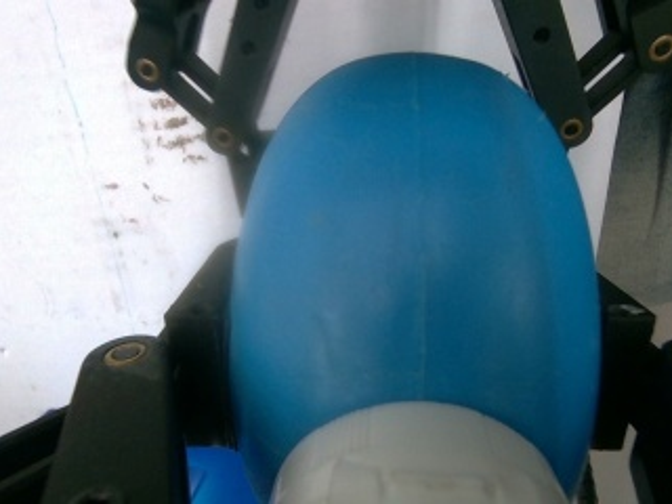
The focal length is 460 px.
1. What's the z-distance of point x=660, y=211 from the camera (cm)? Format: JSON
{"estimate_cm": 34.8}
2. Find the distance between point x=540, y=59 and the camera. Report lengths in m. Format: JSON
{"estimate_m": 0.084}
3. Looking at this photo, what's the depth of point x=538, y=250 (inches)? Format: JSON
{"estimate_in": 2.6}
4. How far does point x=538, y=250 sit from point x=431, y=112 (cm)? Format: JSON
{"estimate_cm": 2.7}
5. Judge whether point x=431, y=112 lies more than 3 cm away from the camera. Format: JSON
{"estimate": true}
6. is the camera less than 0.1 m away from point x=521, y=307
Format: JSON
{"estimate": true}
